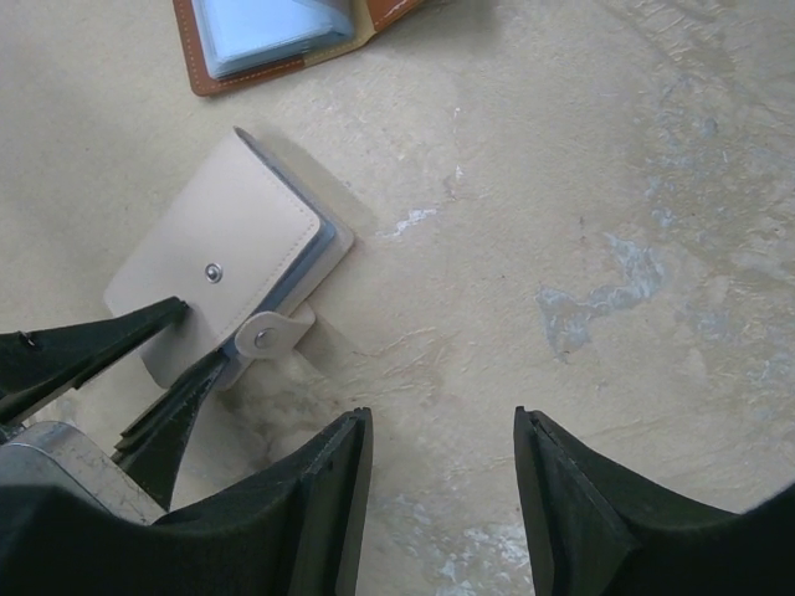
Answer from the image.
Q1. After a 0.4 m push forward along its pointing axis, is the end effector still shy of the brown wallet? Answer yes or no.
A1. no

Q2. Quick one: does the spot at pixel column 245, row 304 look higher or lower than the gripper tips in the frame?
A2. In the frame, the spot at pixel column 245, row 304 appears higher than the gripper tips.

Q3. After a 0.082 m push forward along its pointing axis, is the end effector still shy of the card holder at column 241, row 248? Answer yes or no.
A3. yes

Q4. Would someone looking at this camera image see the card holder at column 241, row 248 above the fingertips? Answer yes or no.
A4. Yes.

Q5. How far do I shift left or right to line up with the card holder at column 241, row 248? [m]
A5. Around 0.088 m left.

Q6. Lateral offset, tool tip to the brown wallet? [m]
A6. Estimate: 0.032 m left.

